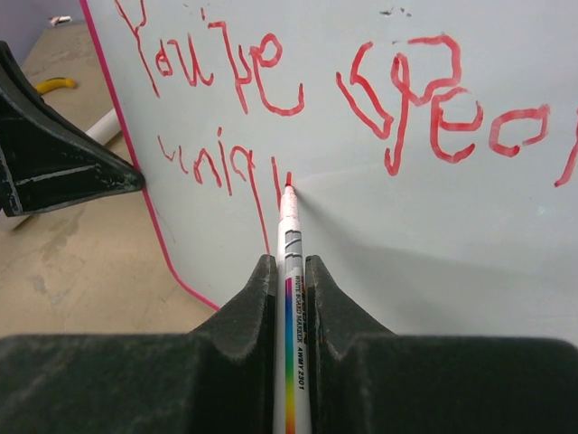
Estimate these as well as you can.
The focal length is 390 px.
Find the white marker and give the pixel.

290,221

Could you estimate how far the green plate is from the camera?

No green plate in this image

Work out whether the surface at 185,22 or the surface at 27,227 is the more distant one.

The surface at 27,227

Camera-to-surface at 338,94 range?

Approx. 0.152 metres

